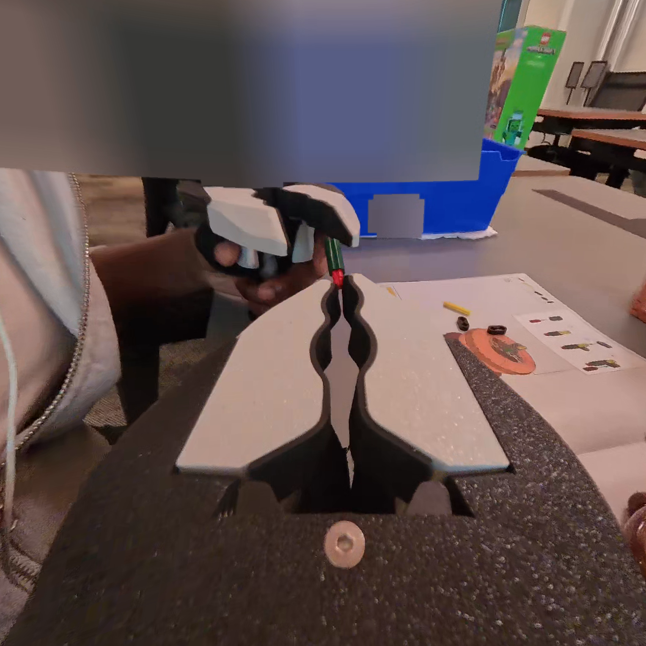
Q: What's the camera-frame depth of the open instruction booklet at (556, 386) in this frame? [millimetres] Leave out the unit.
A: 218
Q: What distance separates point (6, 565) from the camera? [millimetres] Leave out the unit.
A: 177
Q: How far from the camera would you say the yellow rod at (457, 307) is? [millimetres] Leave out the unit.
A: 292
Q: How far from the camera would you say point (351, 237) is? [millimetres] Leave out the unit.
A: 153
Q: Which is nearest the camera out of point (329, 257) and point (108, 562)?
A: point (108, 562)
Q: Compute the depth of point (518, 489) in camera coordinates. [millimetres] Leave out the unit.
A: 59
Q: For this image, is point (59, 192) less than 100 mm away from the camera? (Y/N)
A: N.
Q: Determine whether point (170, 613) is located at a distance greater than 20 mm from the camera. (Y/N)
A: Y.
